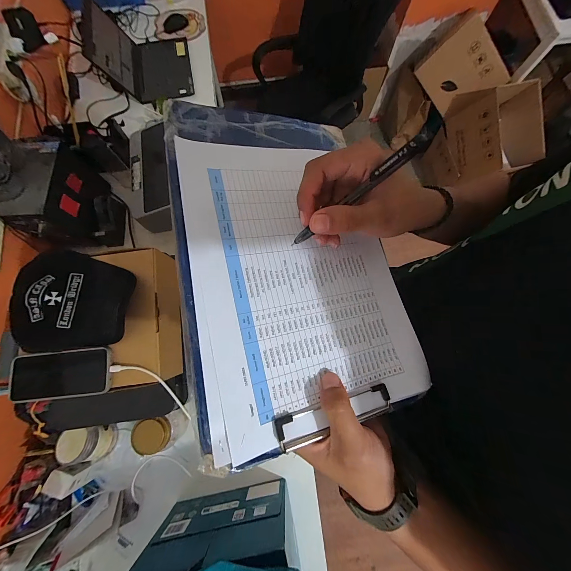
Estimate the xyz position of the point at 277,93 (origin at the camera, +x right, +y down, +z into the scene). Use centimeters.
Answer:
(-5.4, -133.3, 171.8)

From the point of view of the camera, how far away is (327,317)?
9.92 inches

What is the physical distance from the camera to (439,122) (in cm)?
141.2

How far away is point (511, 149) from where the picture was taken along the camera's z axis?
1266 mm

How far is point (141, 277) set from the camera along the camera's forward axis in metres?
0.476

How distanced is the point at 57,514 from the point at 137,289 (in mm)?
656

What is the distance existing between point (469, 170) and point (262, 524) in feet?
5.864

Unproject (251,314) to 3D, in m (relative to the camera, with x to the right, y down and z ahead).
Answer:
(-0.031, 0.026, 0.228)

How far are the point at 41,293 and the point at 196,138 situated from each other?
36.6 cm

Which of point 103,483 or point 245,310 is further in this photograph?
point 103,483

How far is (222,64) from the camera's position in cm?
177.8

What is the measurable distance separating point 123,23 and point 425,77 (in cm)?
148.2

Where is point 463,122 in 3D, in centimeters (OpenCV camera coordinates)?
(96.8, -88.4, 134.5)

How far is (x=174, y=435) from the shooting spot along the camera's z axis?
2.277 ft

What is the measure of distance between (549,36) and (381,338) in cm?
178.5

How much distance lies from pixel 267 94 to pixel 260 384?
212.5 centimetres

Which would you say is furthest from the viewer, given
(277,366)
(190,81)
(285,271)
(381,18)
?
(381,18)

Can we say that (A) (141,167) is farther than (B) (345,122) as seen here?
No

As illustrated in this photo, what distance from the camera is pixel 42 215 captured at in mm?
677

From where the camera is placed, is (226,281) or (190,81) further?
(190,81)

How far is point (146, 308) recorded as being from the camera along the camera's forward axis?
463 millimetres

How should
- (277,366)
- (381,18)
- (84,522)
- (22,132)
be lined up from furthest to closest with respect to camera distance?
1. (381,18)
2. (22,132)
3. (84,522)
4. (277,366)

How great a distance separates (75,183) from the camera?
2.446 feet
